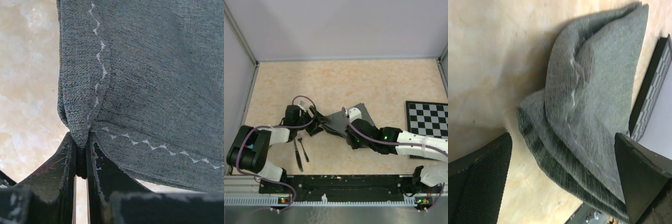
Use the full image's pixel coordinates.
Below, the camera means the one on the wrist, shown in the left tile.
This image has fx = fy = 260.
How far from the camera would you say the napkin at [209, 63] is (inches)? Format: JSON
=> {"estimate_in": 9.3}
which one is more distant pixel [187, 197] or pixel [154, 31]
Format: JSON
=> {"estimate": "pixel [154, 31]"}
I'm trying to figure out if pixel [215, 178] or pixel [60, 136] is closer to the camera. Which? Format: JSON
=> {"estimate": "pixel [215, 178]"}
